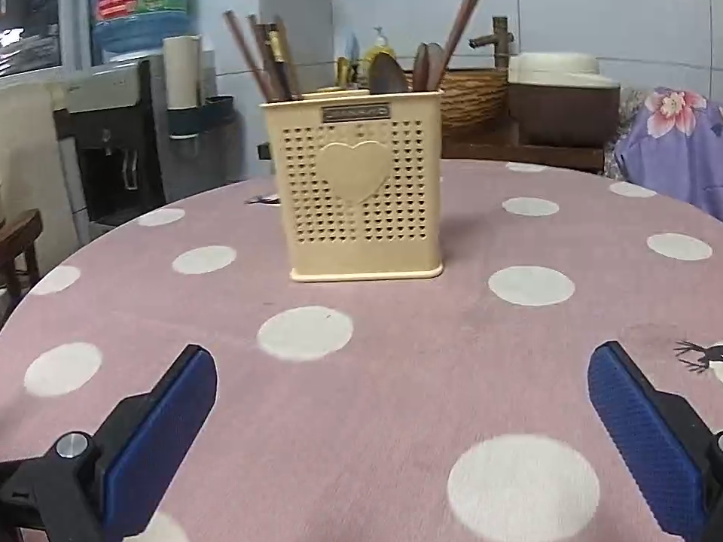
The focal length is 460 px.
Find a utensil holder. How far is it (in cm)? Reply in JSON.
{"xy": [356, 159], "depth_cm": 35.4}
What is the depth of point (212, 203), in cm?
63.4
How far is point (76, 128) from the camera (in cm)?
97.3
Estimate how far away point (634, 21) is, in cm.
112.5
